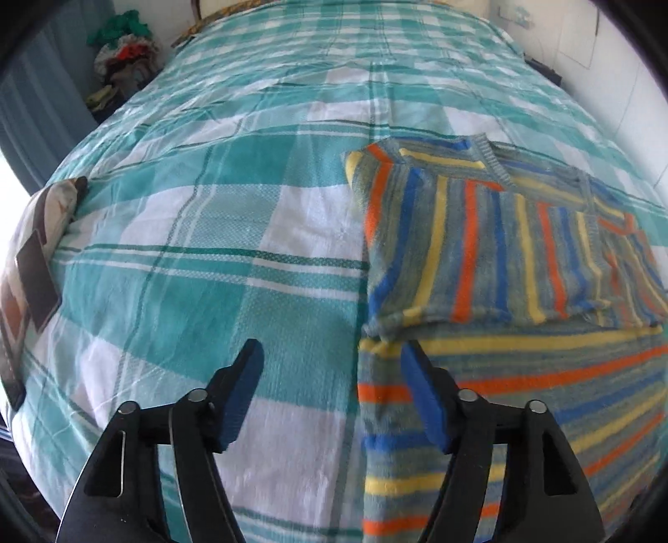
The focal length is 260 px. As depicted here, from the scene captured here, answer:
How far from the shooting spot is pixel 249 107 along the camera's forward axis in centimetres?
31.0

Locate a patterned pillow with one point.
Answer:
(58, 202)

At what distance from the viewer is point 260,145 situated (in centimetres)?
23.6

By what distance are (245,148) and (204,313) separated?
17.8 centimetres

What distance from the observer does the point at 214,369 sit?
0.462ft

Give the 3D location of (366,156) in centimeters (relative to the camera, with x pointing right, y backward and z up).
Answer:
(3.3, -21.3, 10.7)

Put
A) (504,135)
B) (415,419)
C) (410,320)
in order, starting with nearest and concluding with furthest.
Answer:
(415,419)
(410,320)
(504,135)

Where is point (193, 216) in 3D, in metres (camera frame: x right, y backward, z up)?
(-0.123, -0.205, 0.054)

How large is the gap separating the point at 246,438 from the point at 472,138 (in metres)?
0.323

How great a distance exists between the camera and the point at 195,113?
1.113 ft

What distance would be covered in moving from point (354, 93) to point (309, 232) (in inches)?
10.06

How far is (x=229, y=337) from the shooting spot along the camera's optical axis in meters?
0.151

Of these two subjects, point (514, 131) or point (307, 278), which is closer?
point (307, 278)

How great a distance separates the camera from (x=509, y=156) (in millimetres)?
207

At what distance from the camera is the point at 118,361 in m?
0.143

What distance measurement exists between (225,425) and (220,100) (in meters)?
0.488

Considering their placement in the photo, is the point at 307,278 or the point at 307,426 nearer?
the point at 307,426

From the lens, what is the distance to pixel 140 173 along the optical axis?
0.257m
